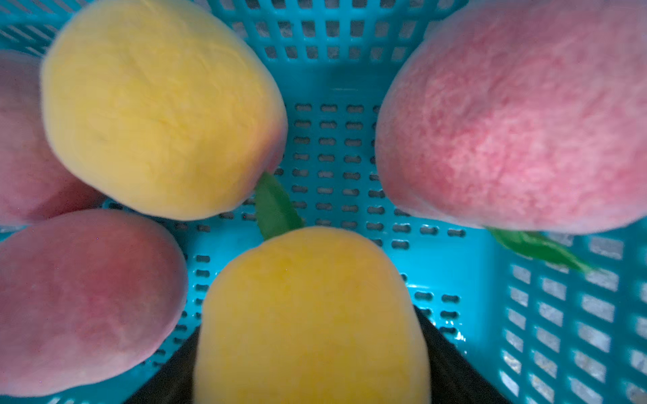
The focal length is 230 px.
Operator: Tell me how far into the scene the basket near (547, 329) sits, measured from the camera. I need it in inches. Just the number.
Robot: 3.9
Operator: How much left-right adjustment before the fingers are lined up with the basket near (547, 329), in inches? Just the number. Positive means left.
Robot: -3.9
